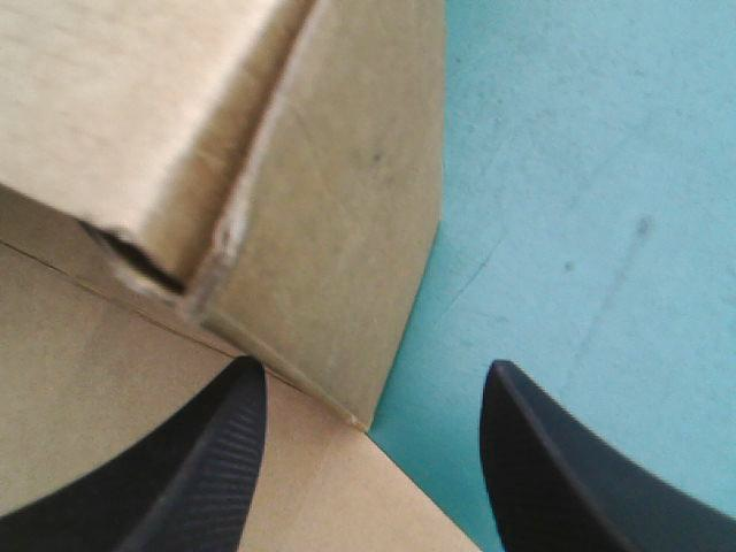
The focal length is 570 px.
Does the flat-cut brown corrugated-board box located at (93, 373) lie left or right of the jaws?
left

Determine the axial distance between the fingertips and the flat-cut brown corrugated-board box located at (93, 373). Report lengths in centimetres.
about 12.4 centimetres

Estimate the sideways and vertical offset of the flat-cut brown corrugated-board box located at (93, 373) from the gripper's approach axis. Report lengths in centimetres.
12.8 centimetres to the left, then 7.4 centimetres down

